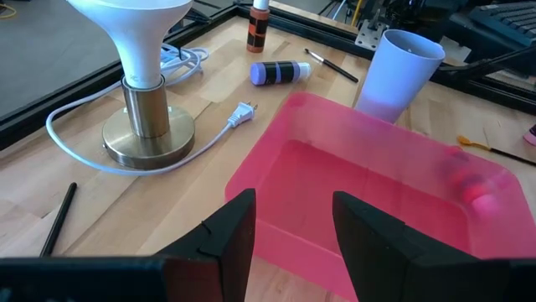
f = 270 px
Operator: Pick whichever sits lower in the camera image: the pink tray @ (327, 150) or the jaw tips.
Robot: The jaw tips are lower in the camera image.
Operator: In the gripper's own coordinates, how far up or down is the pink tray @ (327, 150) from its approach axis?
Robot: It's 61 millimetres down in the gripper's frame.
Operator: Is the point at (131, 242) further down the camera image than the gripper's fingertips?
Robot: Yes.
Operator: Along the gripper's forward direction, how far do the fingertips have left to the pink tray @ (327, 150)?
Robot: Estimated 236 millimetres.
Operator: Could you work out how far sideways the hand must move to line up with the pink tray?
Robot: About 62 millimetres to the right.
